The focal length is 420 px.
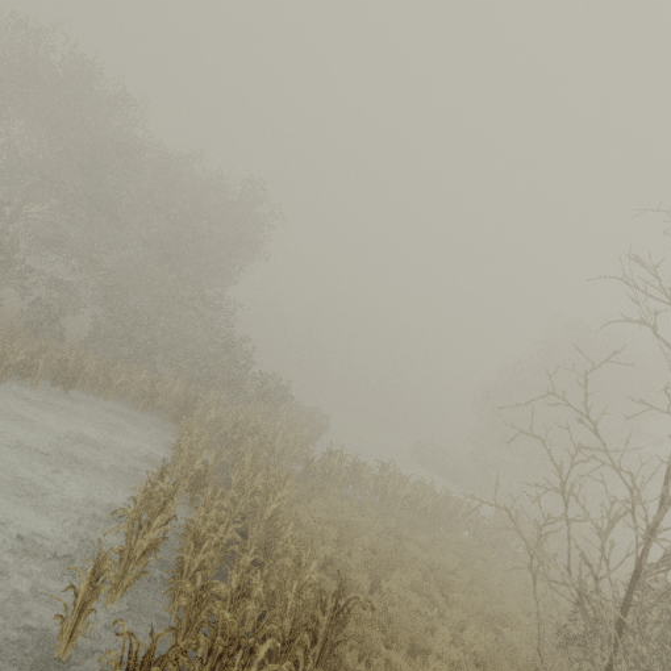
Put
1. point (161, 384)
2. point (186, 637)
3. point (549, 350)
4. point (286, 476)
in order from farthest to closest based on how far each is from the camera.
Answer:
point (549, 350) > point (161, 384) > point (286, 476) > point (186, 637)

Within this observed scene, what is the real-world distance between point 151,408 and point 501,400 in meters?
28.3

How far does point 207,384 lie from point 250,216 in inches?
567

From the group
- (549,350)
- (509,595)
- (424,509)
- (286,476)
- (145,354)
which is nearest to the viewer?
(286,476)

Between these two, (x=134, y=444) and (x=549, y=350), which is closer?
(x=134, y=444)

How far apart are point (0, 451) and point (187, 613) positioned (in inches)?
319

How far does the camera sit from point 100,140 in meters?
27.9

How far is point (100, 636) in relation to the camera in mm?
6620

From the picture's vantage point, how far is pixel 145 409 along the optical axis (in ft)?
65.9

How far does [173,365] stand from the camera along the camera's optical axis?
2918 cm

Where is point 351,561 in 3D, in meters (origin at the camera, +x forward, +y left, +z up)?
(11.54, -0.48, -6.12)

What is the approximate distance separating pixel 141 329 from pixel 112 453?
14.7m

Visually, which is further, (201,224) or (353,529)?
(201,224)

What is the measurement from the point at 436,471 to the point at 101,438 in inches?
1120

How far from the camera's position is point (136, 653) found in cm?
424

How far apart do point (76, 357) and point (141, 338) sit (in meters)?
7.87

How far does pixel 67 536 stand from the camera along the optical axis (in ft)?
28.9

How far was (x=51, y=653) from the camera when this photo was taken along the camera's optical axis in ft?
19.8

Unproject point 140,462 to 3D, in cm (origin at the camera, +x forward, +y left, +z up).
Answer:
(1400, 624, -408)

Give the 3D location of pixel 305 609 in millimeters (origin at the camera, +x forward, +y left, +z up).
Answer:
(7923, 522, -5071)

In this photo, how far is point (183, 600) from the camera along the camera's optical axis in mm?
6322

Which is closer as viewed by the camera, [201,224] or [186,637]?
[186,637]
